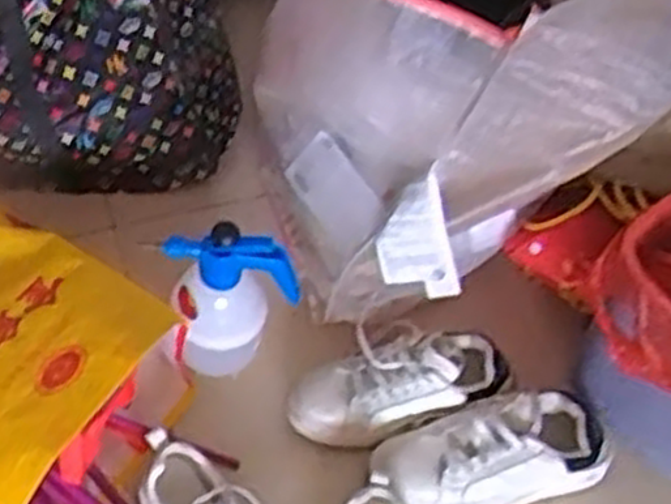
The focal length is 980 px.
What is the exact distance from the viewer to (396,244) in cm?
123.1

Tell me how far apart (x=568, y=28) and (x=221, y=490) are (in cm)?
63.6

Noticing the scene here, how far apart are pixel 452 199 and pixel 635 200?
33.1 centimetres

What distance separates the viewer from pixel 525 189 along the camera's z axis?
120.9 cm

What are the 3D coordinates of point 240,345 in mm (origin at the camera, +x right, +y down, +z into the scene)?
(-117, 113, 1217)

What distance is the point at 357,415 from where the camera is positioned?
49.60 inches

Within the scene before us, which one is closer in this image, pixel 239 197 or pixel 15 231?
pixel 15 231

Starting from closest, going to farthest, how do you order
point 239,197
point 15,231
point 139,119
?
point 15,231 → point 139,119 → point 239,197

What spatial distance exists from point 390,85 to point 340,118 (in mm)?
105

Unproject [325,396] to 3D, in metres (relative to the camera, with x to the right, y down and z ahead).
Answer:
(-0.016, 0.178, 1.265)

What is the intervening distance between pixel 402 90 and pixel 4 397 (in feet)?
1.881

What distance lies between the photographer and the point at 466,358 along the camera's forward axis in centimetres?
130.2

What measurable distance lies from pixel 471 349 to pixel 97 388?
48.9 centimetres

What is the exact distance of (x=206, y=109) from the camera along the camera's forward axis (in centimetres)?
147.3

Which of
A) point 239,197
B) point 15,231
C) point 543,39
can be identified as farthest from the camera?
point 239,197

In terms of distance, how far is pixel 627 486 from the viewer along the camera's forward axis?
1342mm

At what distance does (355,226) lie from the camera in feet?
4.160

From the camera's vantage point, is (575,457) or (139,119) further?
(139,119)

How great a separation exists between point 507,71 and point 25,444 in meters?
0.659

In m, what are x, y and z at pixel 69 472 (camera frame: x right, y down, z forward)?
(-0.311, 0.257, 1.146)

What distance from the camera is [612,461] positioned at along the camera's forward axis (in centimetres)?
133.9

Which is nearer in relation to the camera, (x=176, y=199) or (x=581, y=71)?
(x=581, y=71)

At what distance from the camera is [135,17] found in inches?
53.41
